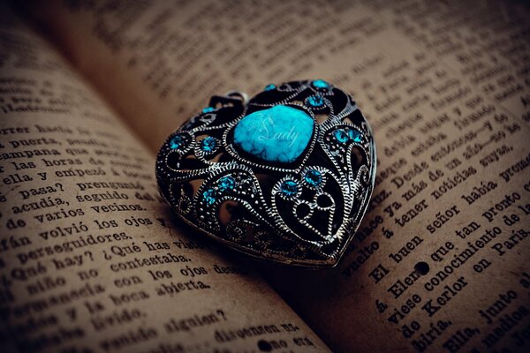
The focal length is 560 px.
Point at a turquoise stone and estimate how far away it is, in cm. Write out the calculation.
Pixel: (275, 133)
Edges: (233, 137), (312, 130)
Span in the image = √((312 − 233)² + (137 − 130)²) = 79 px
True span ≈ 1.5 cm
Distance = focal length × true span ÷ span in the image = 560 × 1.5 ÷ 79 = 10.6 cm
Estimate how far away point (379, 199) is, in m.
0.119
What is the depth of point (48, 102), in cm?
13.0
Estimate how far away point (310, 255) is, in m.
0.103
